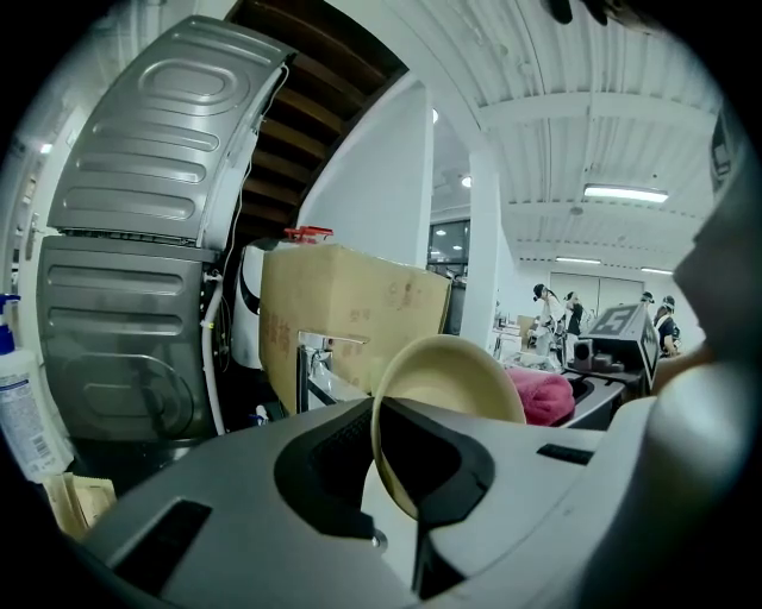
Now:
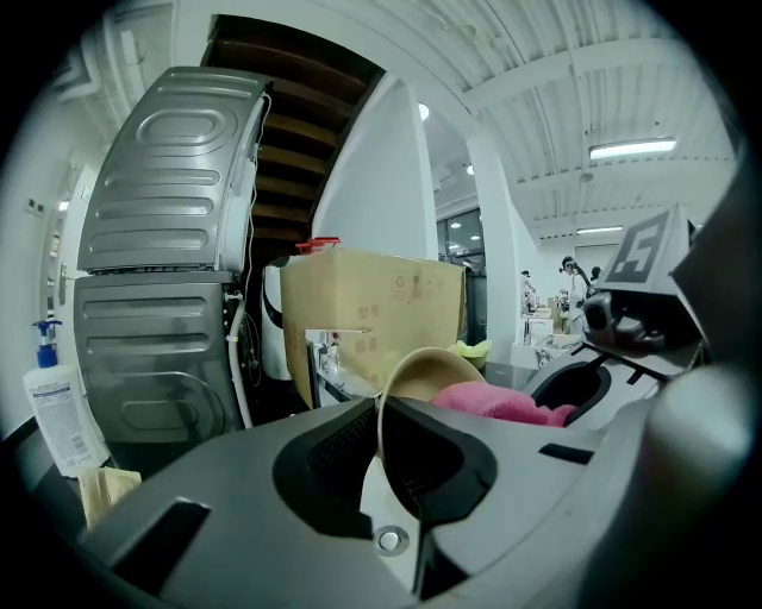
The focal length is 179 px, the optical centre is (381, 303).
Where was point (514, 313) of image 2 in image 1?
[487, 327]
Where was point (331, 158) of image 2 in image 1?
[333, 145]
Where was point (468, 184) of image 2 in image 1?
[461, 196]
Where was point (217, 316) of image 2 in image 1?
[193, 298]
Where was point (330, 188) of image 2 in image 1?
[326, 175]
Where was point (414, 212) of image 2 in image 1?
[410, 216]
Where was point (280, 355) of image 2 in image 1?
[251, 341]
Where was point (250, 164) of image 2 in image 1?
[252, 136]
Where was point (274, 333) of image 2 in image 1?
[247, 318]
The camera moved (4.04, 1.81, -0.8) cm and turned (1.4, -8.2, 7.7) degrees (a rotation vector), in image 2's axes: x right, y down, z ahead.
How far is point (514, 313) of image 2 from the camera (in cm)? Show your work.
In image 1: (487, 327)
Lens distortion: too large to triangulate
Depth by eye ≈ 119.3 cm
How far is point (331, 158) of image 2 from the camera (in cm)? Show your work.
In image 1: (333, 145)
Lens distortion: too large to triangulate
Depth by eye ≈ 130.1 cm
